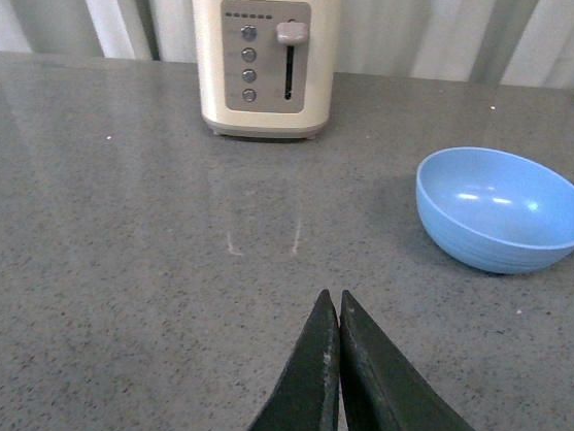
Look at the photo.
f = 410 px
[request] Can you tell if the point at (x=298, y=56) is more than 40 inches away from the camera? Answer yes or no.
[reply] No.
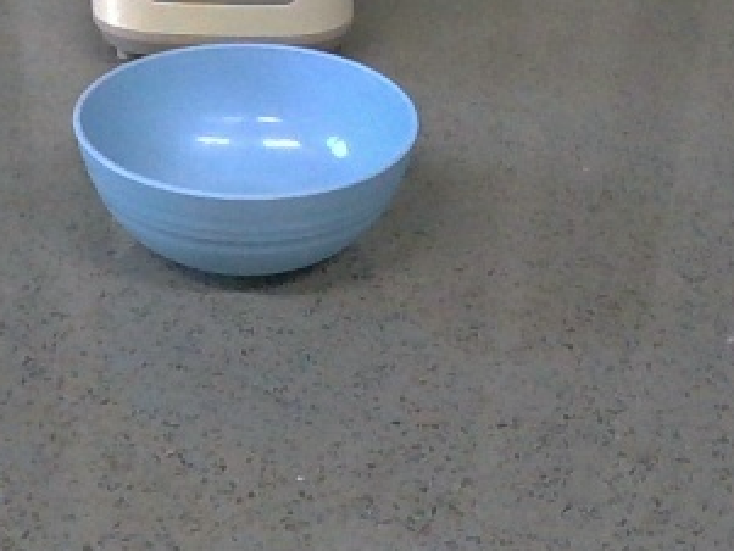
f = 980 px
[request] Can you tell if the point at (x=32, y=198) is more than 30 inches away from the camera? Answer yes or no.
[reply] No.
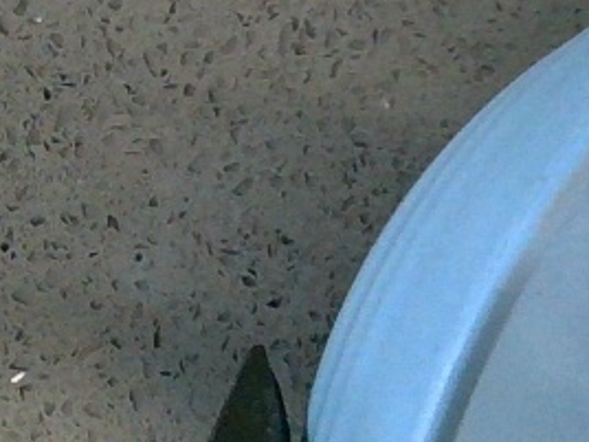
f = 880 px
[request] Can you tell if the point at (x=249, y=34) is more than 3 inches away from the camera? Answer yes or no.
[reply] Yes.
